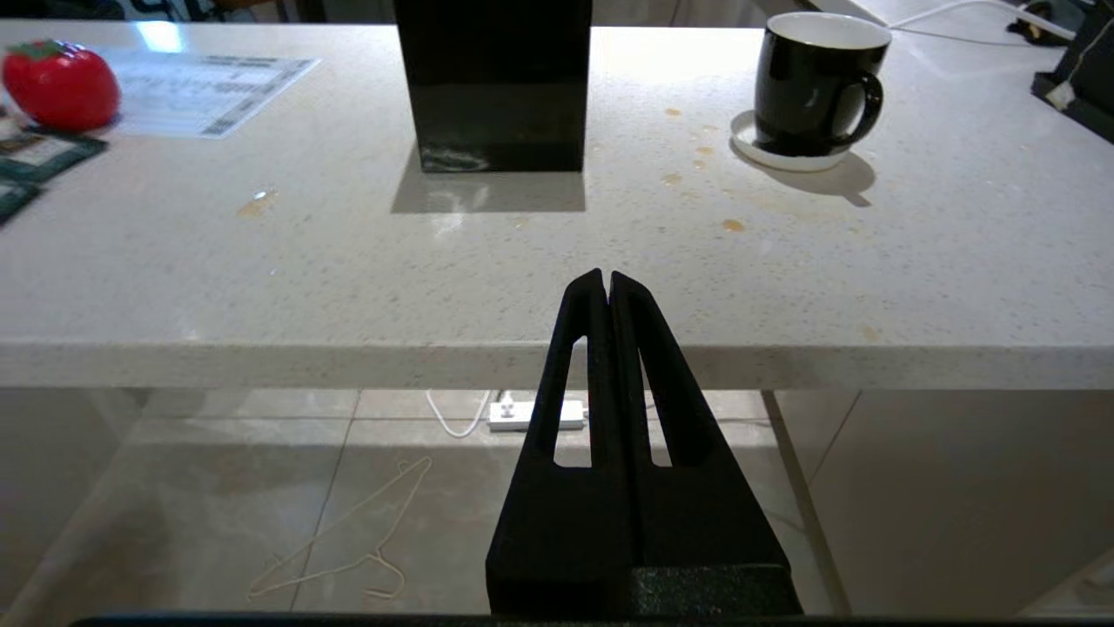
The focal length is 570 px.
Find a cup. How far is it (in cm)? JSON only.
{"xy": [818, 88], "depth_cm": 43.3}
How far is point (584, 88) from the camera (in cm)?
42.3
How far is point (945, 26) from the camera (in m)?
0.79
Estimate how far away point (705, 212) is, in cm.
43.2
